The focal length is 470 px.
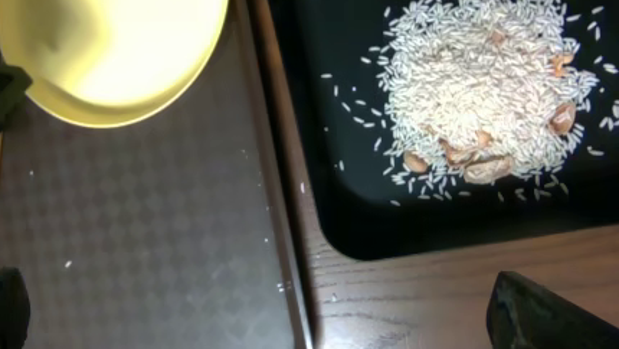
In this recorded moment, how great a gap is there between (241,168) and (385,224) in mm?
99

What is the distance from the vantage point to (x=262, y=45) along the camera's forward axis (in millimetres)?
301

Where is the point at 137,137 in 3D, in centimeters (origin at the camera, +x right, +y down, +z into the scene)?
(-12.3, -2.6, 32.2)

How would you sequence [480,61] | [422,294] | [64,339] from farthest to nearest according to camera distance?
[64,339]
[422,294]
[480,61]

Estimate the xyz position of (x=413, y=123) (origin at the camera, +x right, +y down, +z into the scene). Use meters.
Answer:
(0.062, -0.032, 0.292)

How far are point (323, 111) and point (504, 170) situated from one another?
111 mm

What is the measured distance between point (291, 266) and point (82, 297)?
16.6cm

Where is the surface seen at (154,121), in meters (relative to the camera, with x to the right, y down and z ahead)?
(-0.110, -0.037, 0.319)

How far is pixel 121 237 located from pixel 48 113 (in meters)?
0.110

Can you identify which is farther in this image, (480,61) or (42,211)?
(42,211)

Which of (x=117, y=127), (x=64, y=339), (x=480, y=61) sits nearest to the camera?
(x=480, y=61)

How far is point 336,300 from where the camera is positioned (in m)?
0.313

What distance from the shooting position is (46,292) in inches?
13.69

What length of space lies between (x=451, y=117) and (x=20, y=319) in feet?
0.827

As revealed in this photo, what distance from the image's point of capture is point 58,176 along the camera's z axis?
1.103 feet

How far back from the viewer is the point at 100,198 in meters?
0.332

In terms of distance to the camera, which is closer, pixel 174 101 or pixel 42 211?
pixel 174 101

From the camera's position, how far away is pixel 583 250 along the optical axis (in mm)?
287

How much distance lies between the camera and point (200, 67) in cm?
29.3

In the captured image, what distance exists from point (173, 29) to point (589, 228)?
0.278 meters

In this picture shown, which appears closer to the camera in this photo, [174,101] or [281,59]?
[281,59]

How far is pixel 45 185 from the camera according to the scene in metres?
0.339

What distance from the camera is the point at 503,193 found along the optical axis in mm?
288
